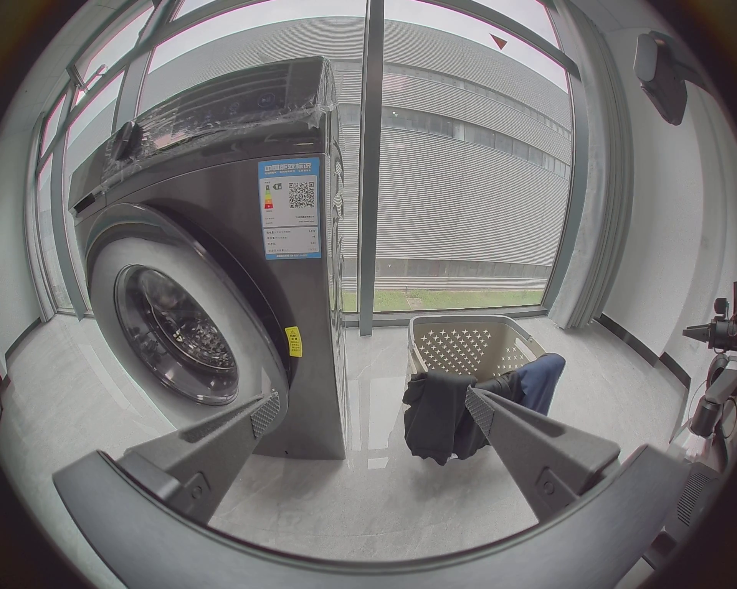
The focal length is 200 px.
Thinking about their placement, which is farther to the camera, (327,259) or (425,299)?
(425,299)

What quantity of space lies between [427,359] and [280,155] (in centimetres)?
67.0

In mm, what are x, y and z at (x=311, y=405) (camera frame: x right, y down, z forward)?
(-106, 208, 337)

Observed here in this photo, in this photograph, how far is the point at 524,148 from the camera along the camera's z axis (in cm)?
81.8

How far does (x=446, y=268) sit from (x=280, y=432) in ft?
3.581

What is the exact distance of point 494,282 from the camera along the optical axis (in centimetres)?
119.1

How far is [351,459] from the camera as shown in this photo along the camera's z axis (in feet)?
1.600

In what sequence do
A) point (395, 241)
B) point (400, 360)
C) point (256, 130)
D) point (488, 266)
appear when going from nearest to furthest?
point (256, 130) → point (400, 360) → point (395, 241) → point (488, 266)

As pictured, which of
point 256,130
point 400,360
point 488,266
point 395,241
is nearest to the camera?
point 256,130

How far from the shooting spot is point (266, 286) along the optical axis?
9.05 inches

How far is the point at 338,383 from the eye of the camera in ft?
1.103

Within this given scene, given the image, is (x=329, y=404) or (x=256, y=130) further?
(x=329, y=404)

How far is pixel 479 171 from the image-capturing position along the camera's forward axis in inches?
34.74

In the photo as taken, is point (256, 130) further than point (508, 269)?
No

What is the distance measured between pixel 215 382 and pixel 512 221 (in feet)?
5.013

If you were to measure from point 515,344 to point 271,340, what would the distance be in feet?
2.231

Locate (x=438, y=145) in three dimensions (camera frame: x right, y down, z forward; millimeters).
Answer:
(350, -739, 814)

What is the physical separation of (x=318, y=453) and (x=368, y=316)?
663 mm

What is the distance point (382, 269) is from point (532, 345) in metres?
0.779

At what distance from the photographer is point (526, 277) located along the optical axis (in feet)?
3.952

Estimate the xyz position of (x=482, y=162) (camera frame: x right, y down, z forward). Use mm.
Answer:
(615, -712, 859)

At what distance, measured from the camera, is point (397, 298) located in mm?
1164

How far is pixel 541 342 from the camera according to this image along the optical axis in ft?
3.208
